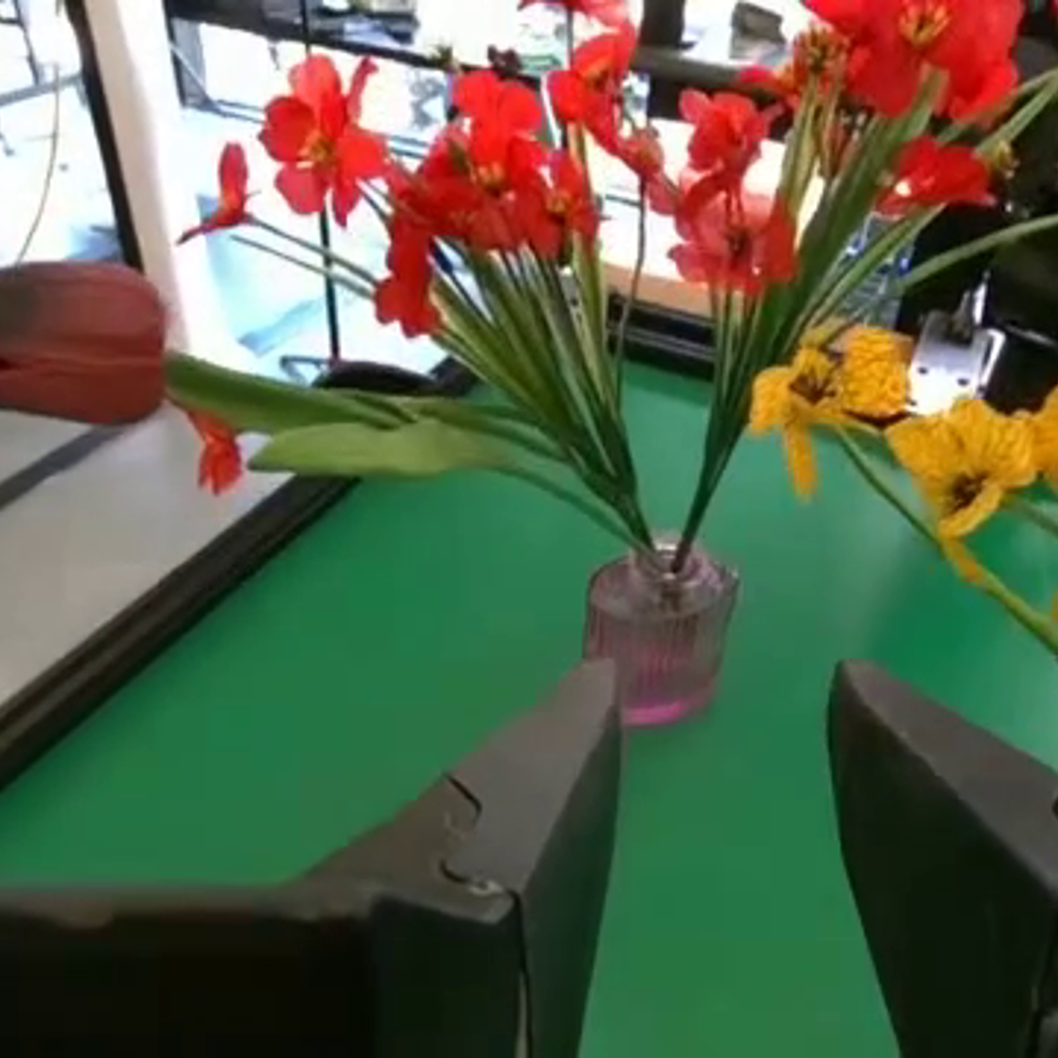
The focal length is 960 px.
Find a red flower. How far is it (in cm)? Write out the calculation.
Pixel: (330, 157)
Endpoints: (264, 149), (369, 133)
Size in pixels = sqrt((369 - 264)^2 + (149 - 133)^2) = 106 px
Real size: about 3.1 cm
Distance = focal length * real size / size in pixels = 960 * 3.1 / 106 = 28.1 cm
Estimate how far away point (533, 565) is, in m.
0.515
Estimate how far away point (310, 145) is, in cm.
26.9
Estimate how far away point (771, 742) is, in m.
0.433
